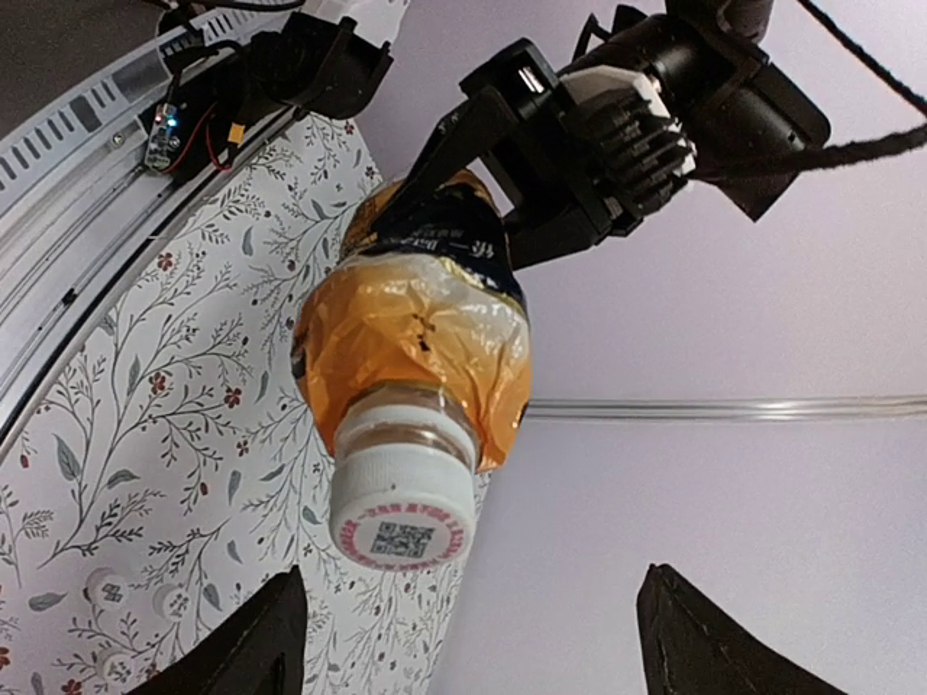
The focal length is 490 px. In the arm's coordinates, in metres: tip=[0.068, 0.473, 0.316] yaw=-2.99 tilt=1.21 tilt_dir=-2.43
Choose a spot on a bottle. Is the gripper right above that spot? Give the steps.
Bottle: at (413, 336)
Spot straight below the gripper: (26, 455)
Error right in the image ≈ 0.003 m
Error up in the image ≈ 0.055 m
Image right, in the arm's axes = (cos(yaw), sin(yaw)) = (cos(-2.99), sin(-2.99)) = (-0.989, -0.151)
Image up, in the arm's axes = (-sin(yaw), cos(yaw)) = (0.151, -0.989)
Move = error right × image right + error up × image up = 0.003 × (-0.989, -0.151) + 0.055 × (0.151, -0.989) = (0.005, -0.055) m
New position = tip + move = (0.068, 0.473) + (0.005, -0.055) = (0.073, 0.418) m
Distance to move = √(0.005² + (-0.055)²) = 0.055 m
Lined up (within 0.02 m)? 0.055 ≥ 0.02, so no
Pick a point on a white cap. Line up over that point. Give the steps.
White cap: at (403, 507)
Spot straight below the gripper: (26, 455)
Error right in the image ≈ -0.015 m, ignoring height (the point only appears right of the landing spot because of the viewpoint)
Error up in the image ≈ 0.022 m, ignoring height (the point only appears below the landing spot because of the viewpoint)
Image right, in the arm's axes = (cos(yaw), sin(yaw)) = (cos(-2.99), sin(-2.99)) = (-0.989, -0.151)
Image up, in the arm's axes = (-sin(yaw), cos(yaw)) = (0.151, -0.989)
Move = error right × image right + error up × image up = -0.015 × (-0.989, -0.151) + 0.022 × (0.151, -0.989) = (0.018, -0.019) m
New position = tip + move = (0.068, 0.473) + (0.018, -0.019) = (0.086, 0.454) m
Distance to move = √(0.018² + (-0.019)²) = 0.026 m
Lined up before moving (within 0.02 m)? 0.026 ≥ 0.02, so no
